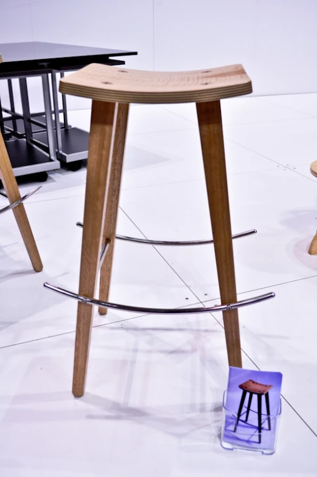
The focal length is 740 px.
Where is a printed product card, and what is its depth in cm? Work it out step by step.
Location: (251, 410)
Edge pixels: (248, 449), (255, 370)
Size in pixels = √((255 − 248)² + (449 − 370)²) = 79 px
Actual size ≈ 14.5 cm
Depth = focal length × actual size ÷ size in pixels = 740 × 14.5 ÷ 79 = 135.8 cm
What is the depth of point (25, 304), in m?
1.81
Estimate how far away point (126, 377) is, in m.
1.55
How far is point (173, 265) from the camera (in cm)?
200.7
